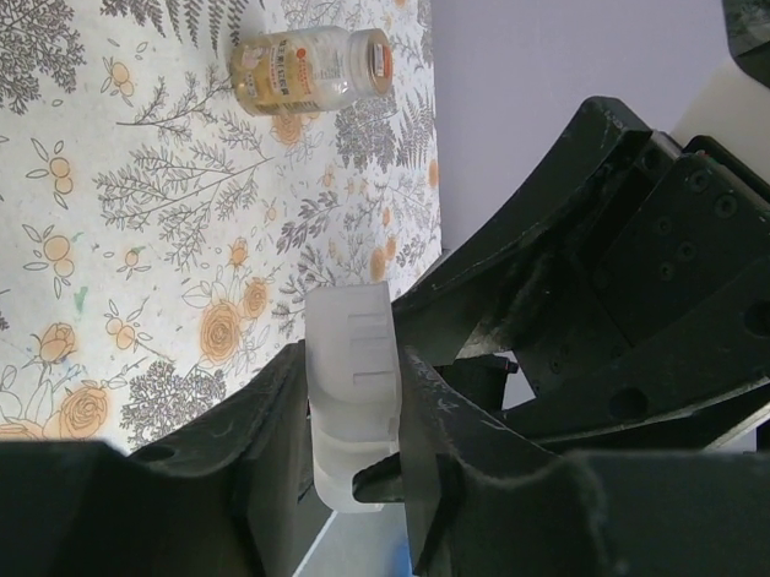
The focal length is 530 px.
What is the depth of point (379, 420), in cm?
13.7
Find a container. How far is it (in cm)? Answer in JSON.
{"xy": [307, 71], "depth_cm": 31.7}
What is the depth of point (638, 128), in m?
0.143
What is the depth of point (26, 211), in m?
0.226
